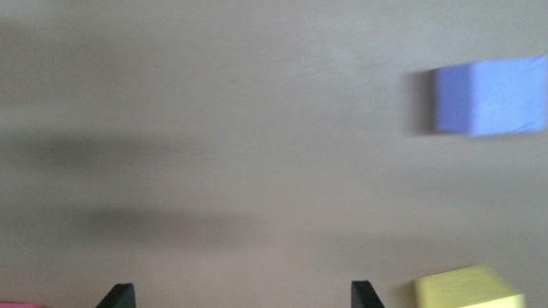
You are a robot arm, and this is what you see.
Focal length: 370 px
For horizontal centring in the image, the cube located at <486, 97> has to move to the left.
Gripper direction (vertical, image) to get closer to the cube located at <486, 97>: up.
